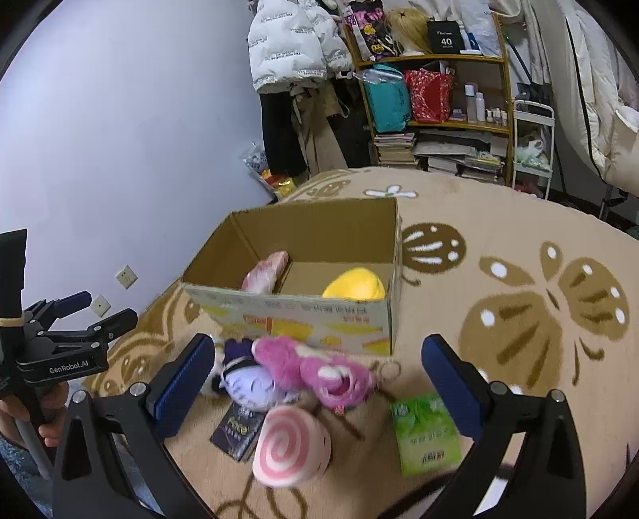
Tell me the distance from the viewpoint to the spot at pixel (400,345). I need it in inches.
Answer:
10.0 inches or so.
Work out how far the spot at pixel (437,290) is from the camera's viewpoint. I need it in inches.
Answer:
Approximately 11.5 inches.
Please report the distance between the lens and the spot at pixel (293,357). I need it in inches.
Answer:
Approximately 8.7 inches.
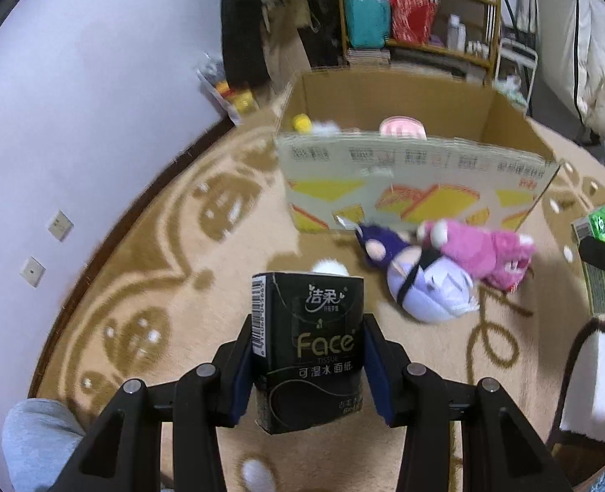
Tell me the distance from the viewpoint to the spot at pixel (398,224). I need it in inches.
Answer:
8.9 inches or so.
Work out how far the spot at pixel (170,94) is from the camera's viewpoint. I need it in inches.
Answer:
Approximately 34.6 inches.
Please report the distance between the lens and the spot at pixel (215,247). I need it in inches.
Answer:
Approximately 10.5 inches.
